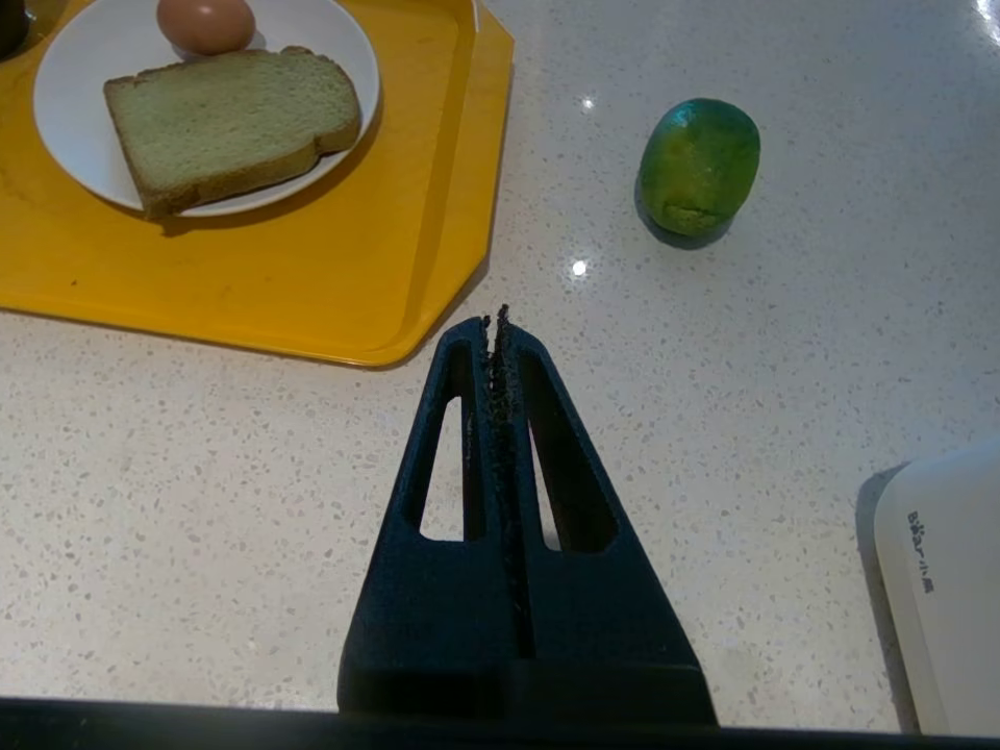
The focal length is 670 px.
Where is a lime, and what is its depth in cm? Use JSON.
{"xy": [699, 165], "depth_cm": 33.3}
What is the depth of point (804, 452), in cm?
33.1
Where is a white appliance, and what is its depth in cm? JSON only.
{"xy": [995, 584], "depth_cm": 23.7}
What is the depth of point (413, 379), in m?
0.332
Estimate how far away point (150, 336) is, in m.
0.334
